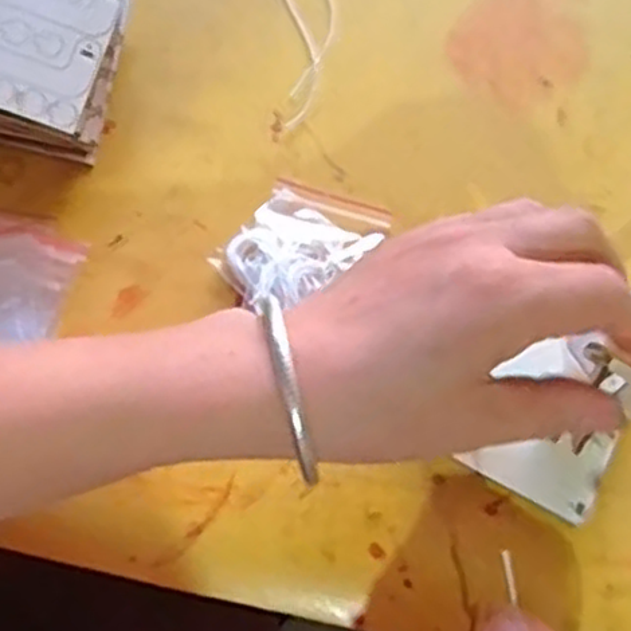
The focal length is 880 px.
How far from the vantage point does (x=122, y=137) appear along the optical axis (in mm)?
442

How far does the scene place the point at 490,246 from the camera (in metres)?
0.30

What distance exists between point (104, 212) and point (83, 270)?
0.104 feet

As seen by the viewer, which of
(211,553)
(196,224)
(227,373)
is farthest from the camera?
(196,224)

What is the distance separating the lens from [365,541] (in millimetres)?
384

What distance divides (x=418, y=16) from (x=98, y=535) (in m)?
0.31

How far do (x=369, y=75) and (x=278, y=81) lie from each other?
4.9cm

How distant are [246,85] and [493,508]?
240mm

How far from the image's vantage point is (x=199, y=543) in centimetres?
37.9

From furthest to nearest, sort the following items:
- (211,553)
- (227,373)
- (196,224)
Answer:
(196,224)
(211,553)
(227,373)

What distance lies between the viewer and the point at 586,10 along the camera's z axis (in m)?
0.48

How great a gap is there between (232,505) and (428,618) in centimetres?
9.2

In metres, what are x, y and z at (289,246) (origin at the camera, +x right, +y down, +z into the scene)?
(-0.012, -0.033, 0.415)

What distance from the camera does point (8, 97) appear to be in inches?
15.38

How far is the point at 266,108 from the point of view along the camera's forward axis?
1.480 feet

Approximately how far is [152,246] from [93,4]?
118 mm

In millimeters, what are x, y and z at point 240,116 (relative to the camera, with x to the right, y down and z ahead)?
(-38, -103, 449)

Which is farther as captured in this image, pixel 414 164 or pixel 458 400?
pixel 414 164

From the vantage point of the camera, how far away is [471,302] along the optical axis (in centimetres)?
29.2

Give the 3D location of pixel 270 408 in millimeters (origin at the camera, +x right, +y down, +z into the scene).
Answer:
(-15, 31, 295)

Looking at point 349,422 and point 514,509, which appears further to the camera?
point 514,509

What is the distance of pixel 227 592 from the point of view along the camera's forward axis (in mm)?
382

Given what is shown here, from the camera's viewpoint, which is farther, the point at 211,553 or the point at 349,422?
the point at 211,553
